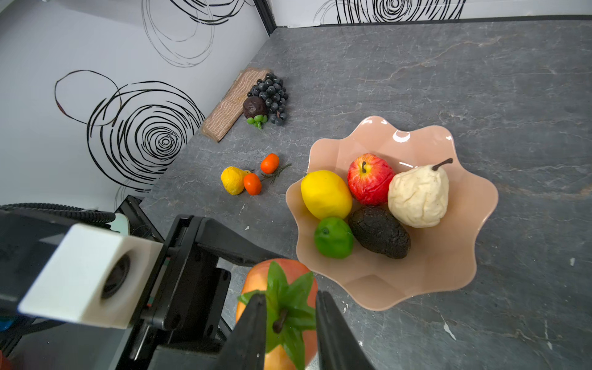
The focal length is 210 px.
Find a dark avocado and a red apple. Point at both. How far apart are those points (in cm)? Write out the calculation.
Dark avocado: at (381, 234), depth ≈ 26.0 cm
Red apple: at (371, 174), depth ≈ 28.4 cm
Difference in the image plane ≈ 7.2 cm
Depth difference = 28.4 − 26.0 = 2.4 cm
Total distance = √(difference in the image plane² + depth difference²) = √(7.2² + 2.4²) = 7.6 cm
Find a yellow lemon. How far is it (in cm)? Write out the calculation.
Position in the image: (323, 188)
Edge pixels: (302, 195), (350, 193)
Apparent span = √((350 − 302)² + (195 − 193)²) = 48 px
Actual span ≈ 6.8 cm
Distance = focal length × actual span ÷ apparent span = 210 × 6.8 ÷ 48 = 29.8 cm
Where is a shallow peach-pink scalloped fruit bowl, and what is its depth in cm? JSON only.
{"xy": [381, 280], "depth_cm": 26.1}
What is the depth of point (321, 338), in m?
0.074
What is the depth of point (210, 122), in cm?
61.3
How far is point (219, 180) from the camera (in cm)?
50.5
